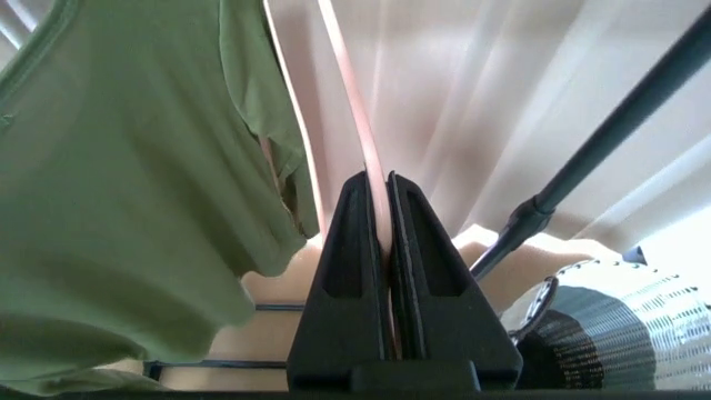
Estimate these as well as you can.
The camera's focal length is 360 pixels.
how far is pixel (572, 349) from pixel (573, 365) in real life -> 4 cm.
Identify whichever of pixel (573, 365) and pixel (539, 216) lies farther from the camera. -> Pixel (573, 365).
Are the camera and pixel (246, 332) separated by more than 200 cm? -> No.
